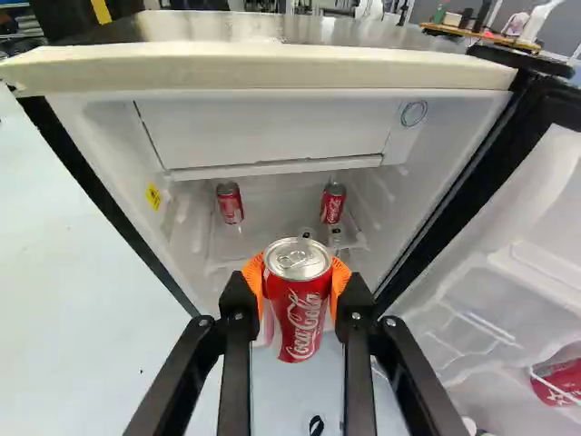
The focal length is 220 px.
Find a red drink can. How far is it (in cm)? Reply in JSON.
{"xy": [229, 197], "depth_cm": 51.2}
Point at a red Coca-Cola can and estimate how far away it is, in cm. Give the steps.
Location: (297, 262)
Endpoints: (268, 301), (325, 299)
Apparent size = sqrt((325 - 268)**2 + (301 - 299)**2) = 57 px
Real size ~ 4.3 cm
Distance = focal length * real size / apparent size = 220 * 4.3 / 57 = 16.6 cm
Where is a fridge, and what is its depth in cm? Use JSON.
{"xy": [452, 149], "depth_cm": 29.2}
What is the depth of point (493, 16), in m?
2.050
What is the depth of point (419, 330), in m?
0.415
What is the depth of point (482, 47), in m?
0.228
